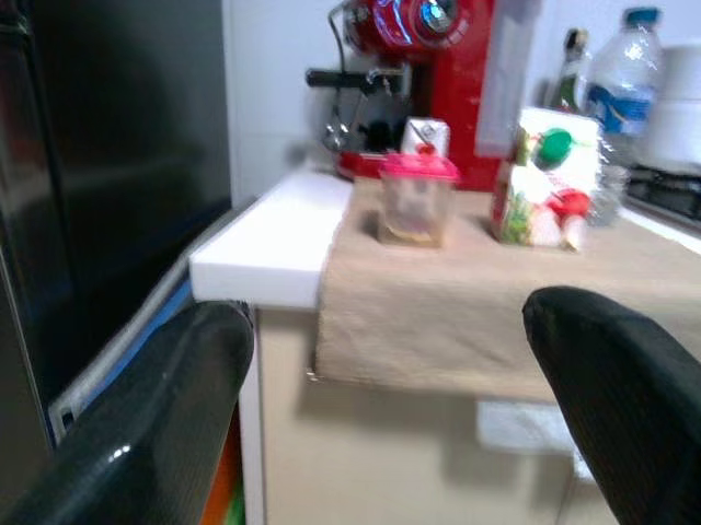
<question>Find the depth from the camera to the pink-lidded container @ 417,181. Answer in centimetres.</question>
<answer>approximately 34.1 centimetres</answer>
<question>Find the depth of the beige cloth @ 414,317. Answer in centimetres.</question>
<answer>approximately 31.2 centimetres</answer>
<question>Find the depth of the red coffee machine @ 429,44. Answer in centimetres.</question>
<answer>approximately 54.6 centimetres</answer>
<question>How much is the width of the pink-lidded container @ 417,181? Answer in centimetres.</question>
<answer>approximately 5.3 centimetres</answer>
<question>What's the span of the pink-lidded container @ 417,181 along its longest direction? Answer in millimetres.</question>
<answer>approximately 77 millimetres</answer>
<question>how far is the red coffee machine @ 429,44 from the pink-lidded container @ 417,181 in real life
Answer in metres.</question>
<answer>approximately 0.295 metres</answer>
